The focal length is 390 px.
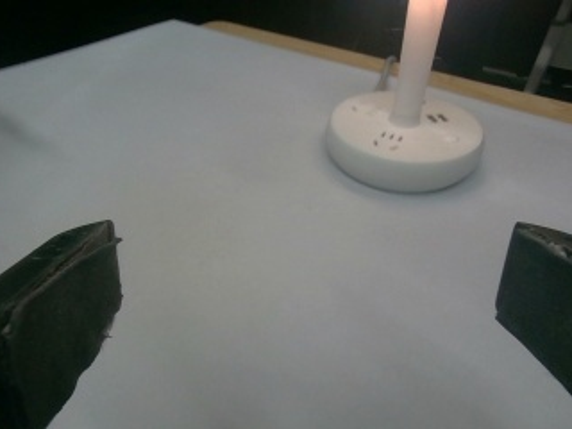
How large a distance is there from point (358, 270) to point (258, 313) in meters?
0.065

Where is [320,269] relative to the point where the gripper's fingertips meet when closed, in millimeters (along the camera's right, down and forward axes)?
(17, 26, 119)

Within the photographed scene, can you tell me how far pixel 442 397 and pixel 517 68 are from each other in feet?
7.817

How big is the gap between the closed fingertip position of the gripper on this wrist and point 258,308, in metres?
0.109

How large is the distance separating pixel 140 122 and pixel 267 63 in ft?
0.633

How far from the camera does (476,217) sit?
0.266m

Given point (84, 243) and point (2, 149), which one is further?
point (2, 149)

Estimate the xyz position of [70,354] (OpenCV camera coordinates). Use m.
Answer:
(-0.039, 0.025, 0.068)

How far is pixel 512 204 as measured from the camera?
27.6 cm

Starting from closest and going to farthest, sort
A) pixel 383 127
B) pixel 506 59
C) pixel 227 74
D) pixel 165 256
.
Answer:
1. pixel 165 256
2. pixel 383 127
3. pixel 227 74
4. pixel 506 59

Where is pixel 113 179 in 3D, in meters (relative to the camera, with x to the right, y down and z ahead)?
(-0.137, -0.028, 0.301)

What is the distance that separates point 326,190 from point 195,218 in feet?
0.318

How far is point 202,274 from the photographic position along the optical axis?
228 mm

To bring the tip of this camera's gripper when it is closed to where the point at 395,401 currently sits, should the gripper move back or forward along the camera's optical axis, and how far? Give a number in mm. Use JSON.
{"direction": "forward", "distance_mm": 61}

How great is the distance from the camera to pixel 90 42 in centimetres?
62.4

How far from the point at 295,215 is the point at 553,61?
1.832m

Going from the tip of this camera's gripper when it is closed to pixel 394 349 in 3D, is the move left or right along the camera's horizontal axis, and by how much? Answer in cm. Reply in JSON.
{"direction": "right", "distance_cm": 4.9}

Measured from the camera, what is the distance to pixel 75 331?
7.0cm

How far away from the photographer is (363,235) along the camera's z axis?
0.253m

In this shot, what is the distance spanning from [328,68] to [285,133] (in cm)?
16.7

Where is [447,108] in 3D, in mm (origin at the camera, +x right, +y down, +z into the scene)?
(133, -88, 326)

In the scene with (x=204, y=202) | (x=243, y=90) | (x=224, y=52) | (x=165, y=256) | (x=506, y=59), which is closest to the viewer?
(x=165, y=256)

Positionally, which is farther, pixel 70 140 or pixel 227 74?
pixel 227 74

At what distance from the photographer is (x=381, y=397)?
175mm

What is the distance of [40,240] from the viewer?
0.249 metres

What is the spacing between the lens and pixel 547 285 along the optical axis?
79mm
